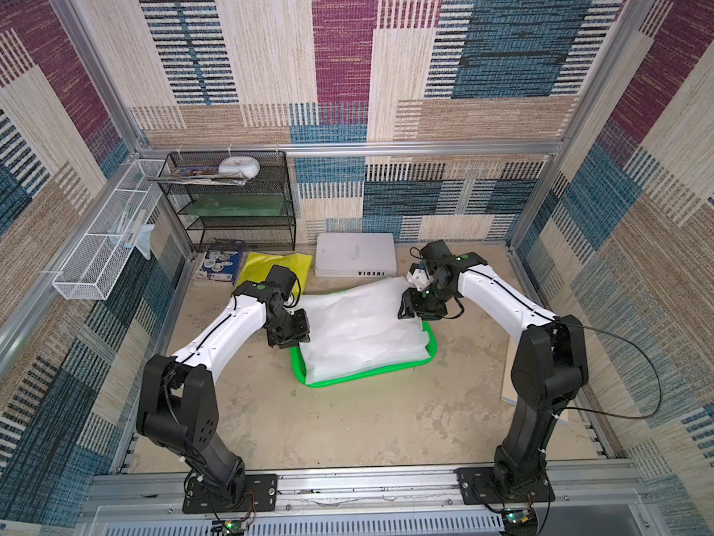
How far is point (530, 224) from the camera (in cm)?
116.5
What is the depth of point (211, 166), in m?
0.957
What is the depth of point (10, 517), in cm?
57.7
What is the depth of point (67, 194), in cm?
71.5
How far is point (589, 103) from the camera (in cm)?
85.7
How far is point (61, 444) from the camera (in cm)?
69.1
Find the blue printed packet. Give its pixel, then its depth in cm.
(221, 265), 113.9 cm
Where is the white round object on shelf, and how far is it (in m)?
(248, 167), 0.901 m
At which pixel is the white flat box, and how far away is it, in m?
(340, 254), 1.154 m
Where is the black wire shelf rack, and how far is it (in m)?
(236, 200), 1.087 m
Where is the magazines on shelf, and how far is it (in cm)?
(201, 173), 94.4 cm
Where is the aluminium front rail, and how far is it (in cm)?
(379, 502), 73.9 cm
